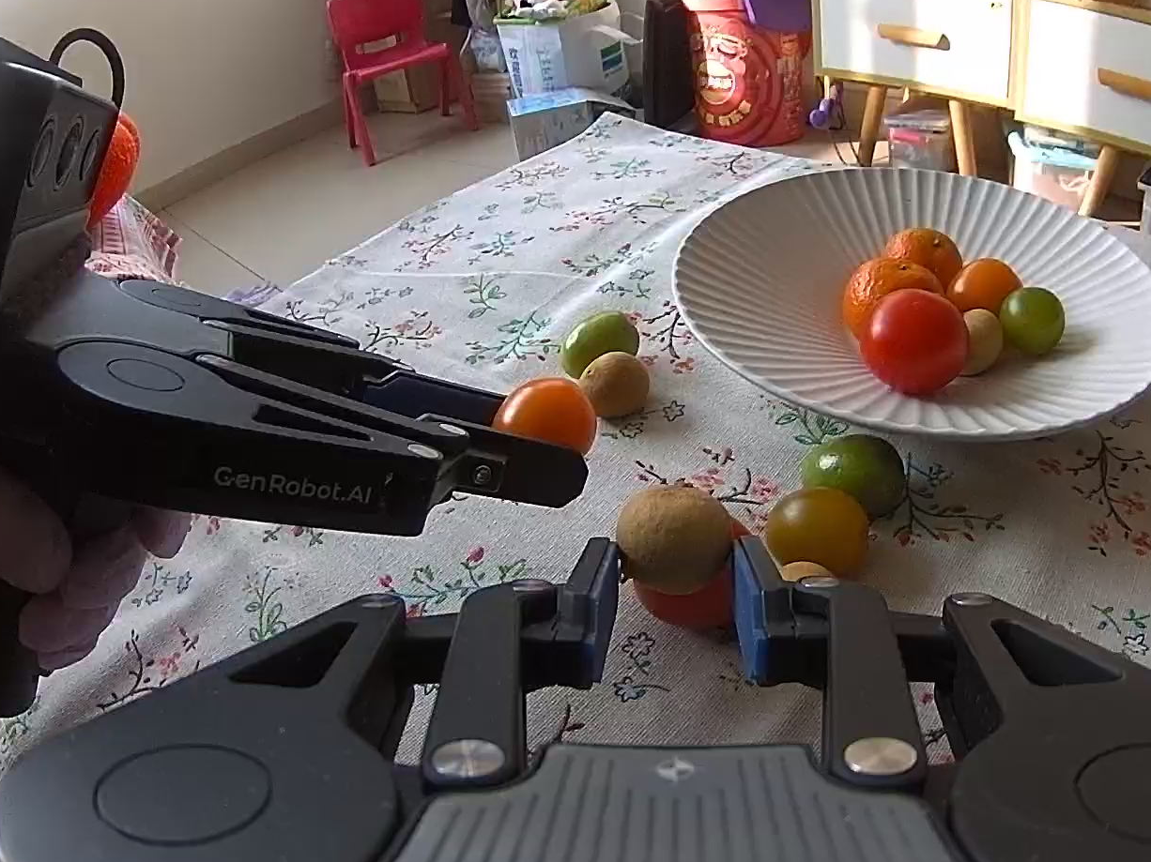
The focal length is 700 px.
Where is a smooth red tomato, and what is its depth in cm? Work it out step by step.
Location: (549, 408)
Edge pixels: (507, 396), (596, 422)
Apparent size = sqrt((596 - 507)**2 + (422 - 396)**2) = 93 px
Real size ~ 2.7 cm
Distance = focal length * real size / apparent size = 700 * 2.7 / 93 = 20.3 cm
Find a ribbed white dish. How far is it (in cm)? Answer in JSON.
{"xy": [763, 268], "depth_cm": 30.4}
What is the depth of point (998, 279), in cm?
26.5
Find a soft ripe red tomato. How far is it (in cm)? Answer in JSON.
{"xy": [914, 340], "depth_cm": 22.4}
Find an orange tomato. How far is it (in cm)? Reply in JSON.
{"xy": [925, 247], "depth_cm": 28.4}
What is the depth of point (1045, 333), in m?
0.24
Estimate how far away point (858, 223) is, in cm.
33.1
